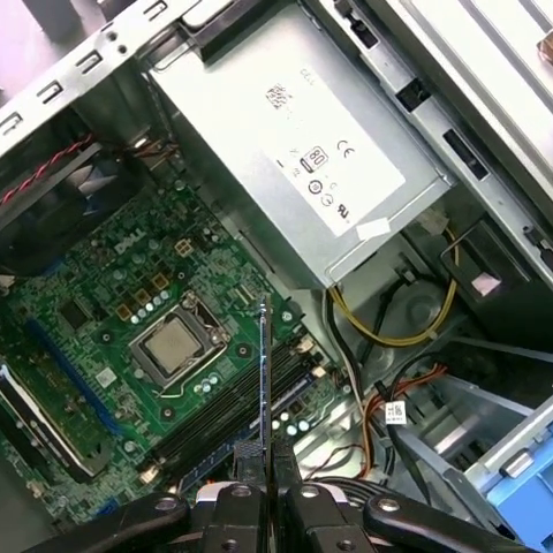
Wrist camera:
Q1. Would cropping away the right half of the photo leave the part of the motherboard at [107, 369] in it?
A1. yes

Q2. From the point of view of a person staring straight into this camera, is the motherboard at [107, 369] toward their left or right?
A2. right

